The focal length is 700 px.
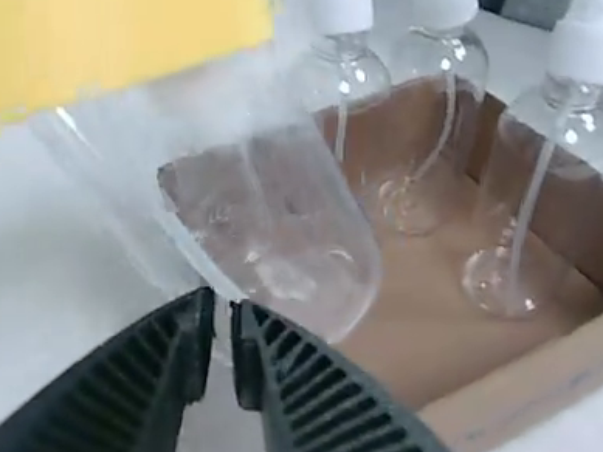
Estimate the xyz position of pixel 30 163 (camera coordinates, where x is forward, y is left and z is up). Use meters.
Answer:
(0.396, 0.157, 0.036)

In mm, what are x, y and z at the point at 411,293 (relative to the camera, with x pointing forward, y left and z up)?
(328, -51, -31)

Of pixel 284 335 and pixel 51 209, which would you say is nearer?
pixel 284 335

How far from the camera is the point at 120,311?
0.319 m

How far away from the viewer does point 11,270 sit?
1.103ft

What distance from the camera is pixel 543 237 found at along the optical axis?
292 mm

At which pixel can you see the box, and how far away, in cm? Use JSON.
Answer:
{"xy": [589, 352], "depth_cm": 26.4}

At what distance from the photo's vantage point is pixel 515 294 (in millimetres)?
316

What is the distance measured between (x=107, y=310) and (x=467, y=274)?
169 mm

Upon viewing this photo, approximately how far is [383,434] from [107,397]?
4.0 centimetres

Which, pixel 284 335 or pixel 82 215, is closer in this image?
pixel 284 335

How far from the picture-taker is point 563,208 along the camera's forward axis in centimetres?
27.7

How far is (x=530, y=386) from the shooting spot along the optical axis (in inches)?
10.05

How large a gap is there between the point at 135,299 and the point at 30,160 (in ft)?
0.428

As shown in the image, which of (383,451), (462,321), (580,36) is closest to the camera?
(383,451)

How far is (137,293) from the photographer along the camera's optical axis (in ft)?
1.075

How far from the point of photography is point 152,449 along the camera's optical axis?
10.0 centimetres

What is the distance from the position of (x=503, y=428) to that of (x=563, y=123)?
0.114 meters
